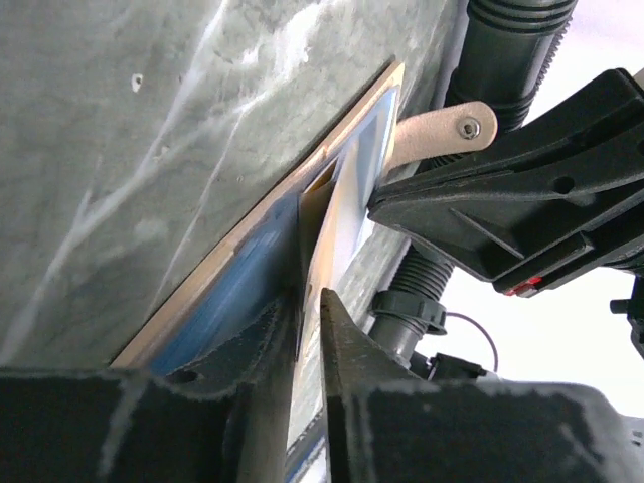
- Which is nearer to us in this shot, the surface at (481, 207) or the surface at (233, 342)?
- The surface at (233, 342)
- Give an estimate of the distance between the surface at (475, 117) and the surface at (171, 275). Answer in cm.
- 14.9 cm
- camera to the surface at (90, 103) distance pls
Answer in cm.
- 6.2 cm
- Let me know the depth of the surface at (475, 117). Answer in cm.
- 18.9 cm
